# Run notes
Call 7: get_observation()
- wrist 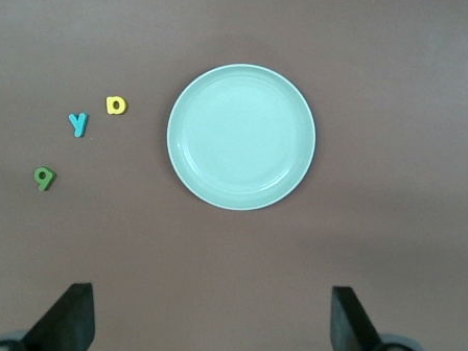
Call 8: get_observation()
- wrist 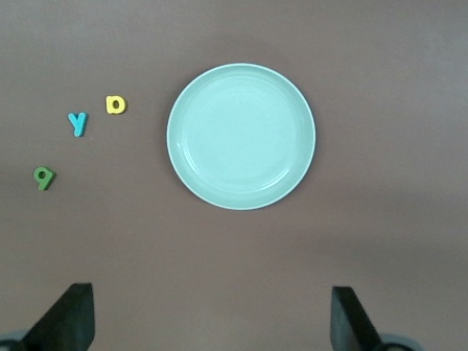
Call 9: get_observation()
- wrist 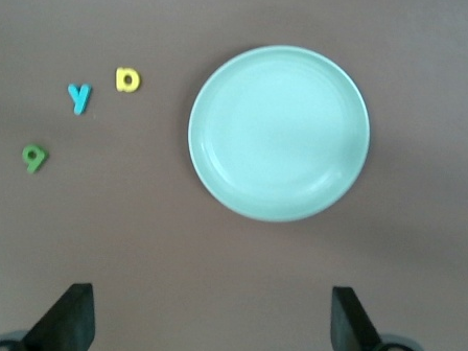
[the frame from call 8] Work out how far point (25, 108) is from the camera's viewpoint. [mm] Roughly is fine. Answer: 567 mm
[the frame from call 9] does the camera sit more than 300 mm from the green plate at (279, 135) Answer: yes
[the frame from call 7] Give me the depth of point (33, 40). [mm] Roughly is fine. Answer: 545 mm
